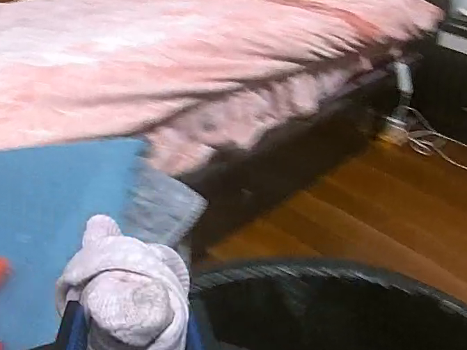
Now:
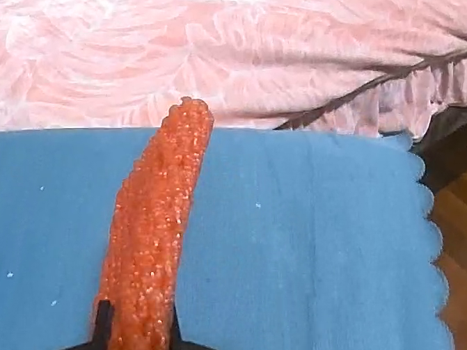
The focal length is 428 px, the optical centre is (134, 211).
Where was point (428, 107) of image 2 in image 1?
[254, 121]
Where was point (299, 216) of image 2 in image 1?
[58, 180]
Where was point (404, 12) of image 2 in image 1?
[221, 49]
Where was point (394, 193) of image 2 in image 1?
[119, 163]
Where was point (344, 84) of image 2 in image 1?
[155, 112]
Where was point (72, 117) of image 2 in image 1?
out of view
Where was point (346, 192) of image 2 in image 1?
[89, 167]
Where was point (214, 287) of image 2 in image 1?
[5, 213]
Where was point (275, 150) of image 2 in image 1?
[59, 152]
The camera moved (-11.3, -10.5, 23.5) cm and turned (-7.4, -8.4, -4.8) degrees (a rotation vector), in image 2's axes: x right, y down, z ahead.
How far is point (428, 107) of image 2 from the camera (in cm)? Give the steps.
In image 1: (254, 121)
Lens distortion: too large to triangulate
Depth by eye ≈ 66.5 cm
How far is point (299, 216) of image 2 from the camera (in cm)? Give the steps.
In image 1: (58, 180)
Lens distortion: too large to triangulate
Depth by eye ≈ 25.1 cm
